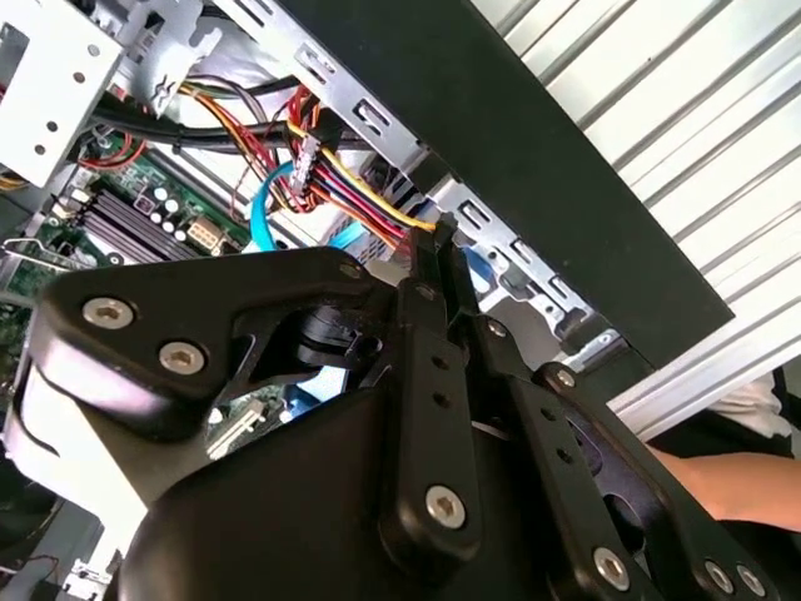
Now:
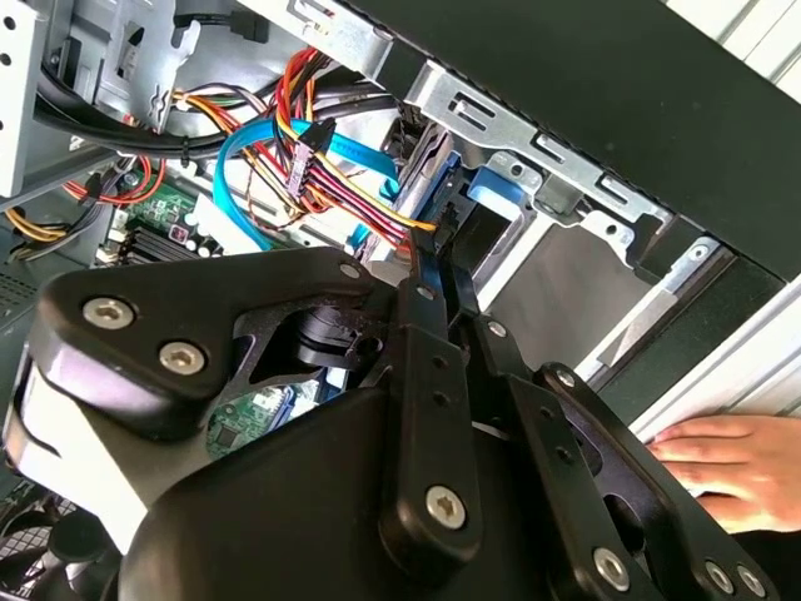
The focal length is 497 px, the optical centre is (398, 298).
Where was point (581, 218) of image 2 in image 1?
[530, 295]
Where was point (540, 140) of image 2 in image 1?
[517, 244]
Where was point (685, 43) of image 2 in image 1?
[629, 207]
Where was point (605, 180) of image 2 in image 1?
[555, 280]
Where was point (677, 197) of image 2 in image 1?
[602, 304]
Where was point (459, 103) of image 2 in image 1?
[466, 206]
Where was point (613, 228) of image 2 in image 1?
[551, 308]
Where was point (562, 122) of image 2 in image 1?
[537, 239]
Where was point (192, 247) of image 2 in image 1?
[156, 219]
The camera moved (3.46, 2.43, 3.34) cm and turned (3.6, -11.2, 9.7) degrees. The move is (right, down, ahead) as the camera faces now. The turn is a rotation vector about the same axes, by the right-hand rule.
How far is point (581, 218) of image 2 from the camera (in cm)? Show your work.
In image 1: (530, 295)
Lens distortion: small
Without the rotation = (530, 295) rotated by (-3.6, 11.2, -9.7) degrees = (641, 295)
Disparity in y = 295 - 218 = 77 px
Pixels from centre = 295 - 298 = -3 px
Depth = (focal length * move down - pixels from centre * move ahead) / disparity = (497 * 2.43 - (-3) * 3.34) / 77 = (1207.71 - (-10.02)) / 77 = 1217.73 / 77 = 15.8 cm
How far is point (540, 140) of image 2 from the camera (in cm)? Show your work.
In image 1: (517, 244)
Lens distortion: small
Without the rotation = (517, 244) rotated by (-3.6, 11.2, -9.7) degrees = (615, 244)
Disparity in y = 244 - 140 = 104 px
Pixels from centre = 244 - 298 = -54 px
Depth = (focal length * move down - pixels from centre * move ahead) / disparity = (497 * 2.43 - (-54) * 3.34) / 104 = (1207.71 - (-180.36)) / 104 = 1388.07 / 104 = 13.3 cm
